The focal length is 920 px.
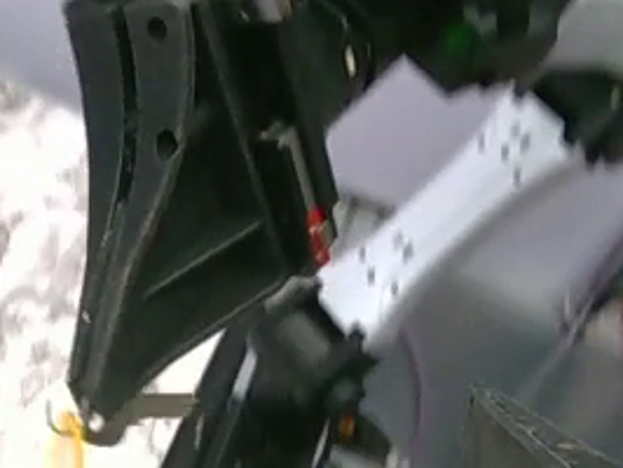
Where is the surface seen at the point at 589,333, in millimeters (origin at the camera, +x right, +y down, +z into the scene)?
(285, 104, 962)

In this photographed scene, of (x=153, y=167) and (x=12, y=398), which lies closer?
(x=153, y=167)

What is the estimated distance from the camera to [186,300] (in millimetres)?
286

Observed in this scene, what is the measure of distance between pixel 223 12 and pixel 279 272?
86 millimetres

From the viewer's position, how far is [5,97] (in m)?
0.90

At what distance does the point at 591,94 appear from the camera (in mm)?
579

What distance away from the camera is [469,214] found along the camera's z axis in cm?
60.8

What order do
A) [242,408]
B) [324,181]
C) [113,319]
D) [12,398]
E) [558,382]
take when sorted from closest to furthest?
1. [113,319]
2. [324,181]
3. [12,398]
4. [242,408]
5. [558,382]

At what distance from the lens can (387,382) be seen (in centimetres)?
81.9

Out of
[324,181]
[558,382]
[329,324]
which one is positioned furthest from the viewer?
[558,382]

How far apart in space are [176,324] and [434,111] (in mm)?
642

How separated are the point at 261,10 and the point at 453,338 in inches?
25.84

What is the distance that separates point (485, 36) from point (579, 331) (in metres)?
0.64

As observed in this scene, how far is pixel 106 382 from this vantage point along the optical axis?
0.26 m

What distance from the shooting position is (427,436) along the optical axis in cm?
79.1

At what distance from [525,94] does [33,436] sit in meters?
0.42

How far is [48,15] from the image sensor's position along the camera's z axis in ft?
3.00

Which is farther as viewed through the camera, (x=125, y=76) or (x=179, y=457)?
(x=179, y=457)

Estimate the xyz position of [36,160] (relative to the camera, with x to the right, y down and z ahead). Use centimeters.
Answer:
(-25.9, -6.9, 85.3)

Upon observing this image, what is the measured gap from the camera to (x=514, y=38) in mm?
369

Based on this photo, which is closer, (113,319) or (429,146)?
(113,319)

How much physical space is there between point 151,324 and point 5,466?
1.379 ft

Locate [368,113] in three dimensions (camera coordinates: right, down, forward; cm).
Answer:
(5.4, -11.6, 90.8)
